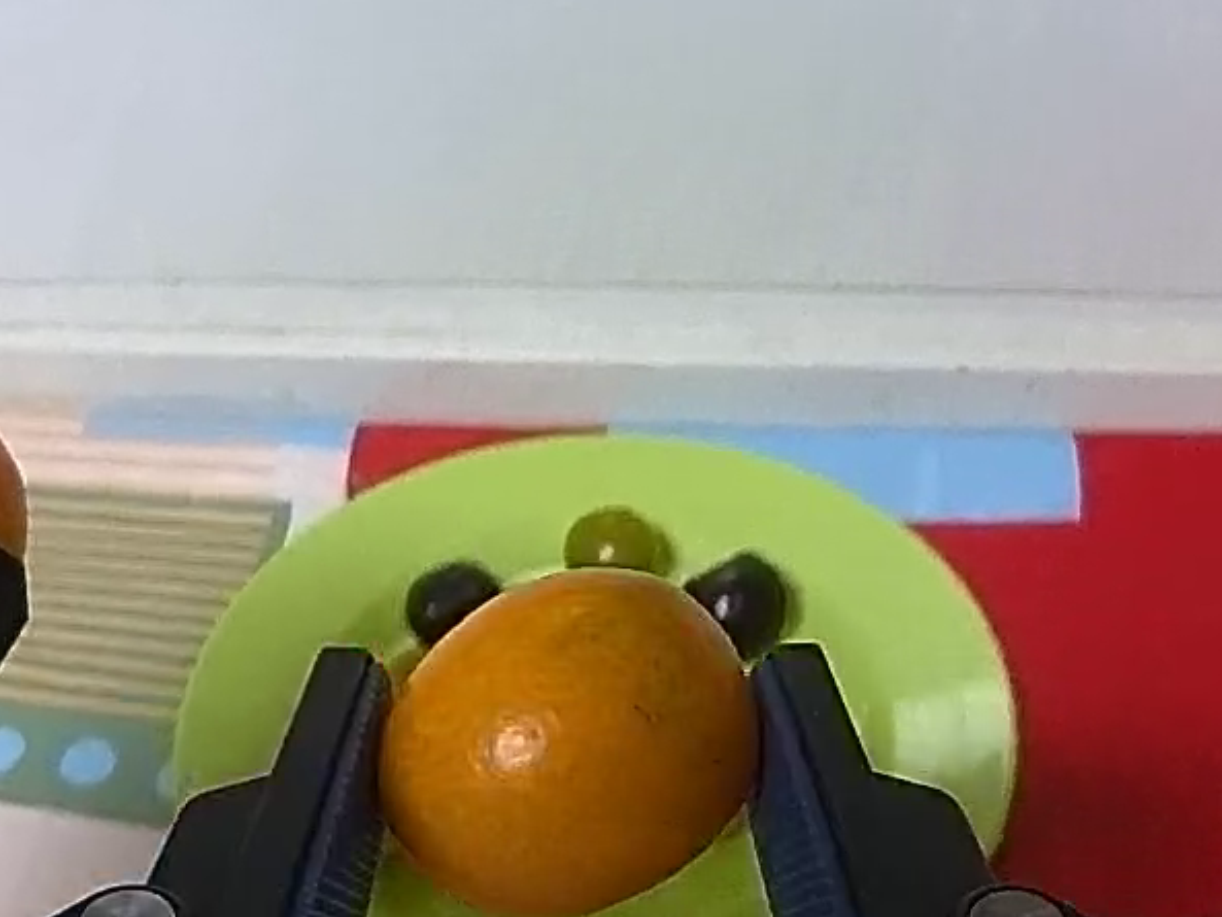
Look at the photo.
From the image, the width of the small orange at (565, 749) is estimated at 0.032 metres.
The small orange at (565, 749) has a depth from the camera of 0.097 metres.
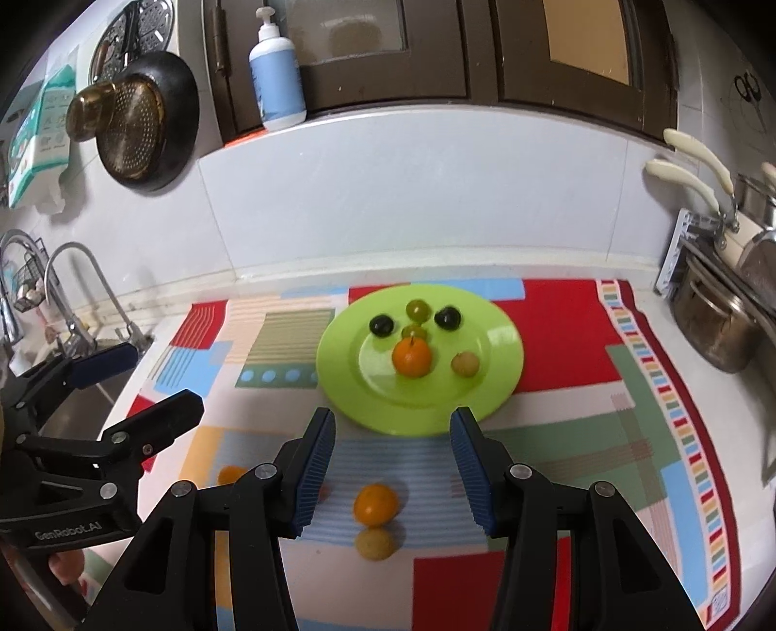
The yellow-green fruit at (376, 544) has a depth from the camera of 0.165 metres.
